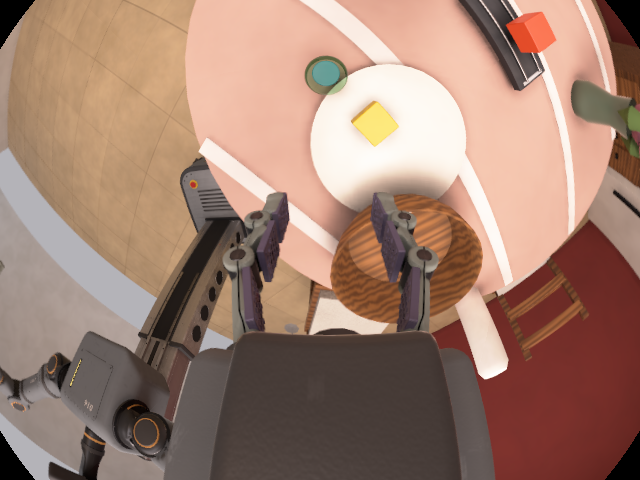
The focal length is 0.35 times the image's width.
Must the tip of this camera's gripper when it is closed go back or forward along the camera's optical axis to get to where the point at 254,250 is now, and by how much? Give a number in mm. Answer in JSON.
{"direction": "back", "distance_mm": 32}

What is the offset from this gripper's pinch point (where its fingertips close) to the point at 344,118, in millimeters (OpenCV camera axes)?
(31, -171, 165)

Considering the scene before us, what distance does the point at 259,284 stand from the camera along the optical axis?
106 millimetres

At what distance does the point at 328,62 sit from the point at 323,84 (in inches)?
1.17

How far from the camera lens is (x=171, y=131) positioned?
992 millimetres

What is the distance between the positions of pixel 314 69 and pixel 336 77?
28 mm

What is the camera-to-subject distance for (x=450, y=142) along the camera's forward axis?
1.024ft

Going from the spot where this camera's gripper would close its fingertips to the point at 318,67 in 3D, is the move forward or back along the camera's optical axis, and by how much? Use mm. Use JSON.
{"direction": "forward", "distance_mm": 74}

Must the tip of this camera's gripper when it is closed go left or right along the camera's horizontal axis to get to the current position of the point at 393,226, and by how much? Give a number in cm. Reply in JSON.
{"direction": "right", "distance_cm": 3.2}

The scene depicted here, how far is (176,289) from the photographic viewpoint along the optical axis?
0.700 metres

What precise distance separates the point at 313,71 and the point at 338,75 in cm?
3.0

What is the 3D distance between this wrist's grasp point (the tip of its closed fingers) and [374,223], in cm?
3.0

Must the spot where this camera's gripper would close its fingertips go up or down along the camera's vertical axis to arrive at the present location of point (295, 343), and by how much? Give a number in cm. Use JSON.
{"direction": "down", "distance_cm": 2.8}

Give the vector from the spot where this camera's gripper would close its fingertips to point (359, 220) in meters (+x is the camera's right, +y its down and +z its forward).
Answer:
(0.057, -0.018, 0.216)

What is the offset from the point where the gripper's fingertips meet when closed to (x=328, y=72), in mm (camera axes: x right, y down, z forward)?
(4, -187, 78)

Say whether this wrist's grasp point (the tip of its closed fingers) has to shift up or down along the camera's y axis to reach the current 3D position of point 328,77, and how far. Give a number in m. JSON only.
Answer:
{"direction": "up", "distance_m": 0.182}

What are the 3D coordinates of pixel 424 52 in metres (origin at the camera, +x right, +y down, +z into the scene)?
(0.167, -0.300, 0.242)

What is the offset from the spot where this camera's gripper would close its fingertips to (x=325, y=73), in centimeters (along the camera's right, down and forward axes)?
(0.0, -18.6, 7.8)

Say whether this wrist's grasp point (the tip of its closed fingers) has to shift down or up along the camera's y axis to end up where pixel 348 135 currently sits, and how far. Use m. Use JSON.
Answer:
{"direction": "up", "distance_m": 0.149}

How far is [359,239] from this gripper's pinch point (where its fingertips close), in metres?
0.339
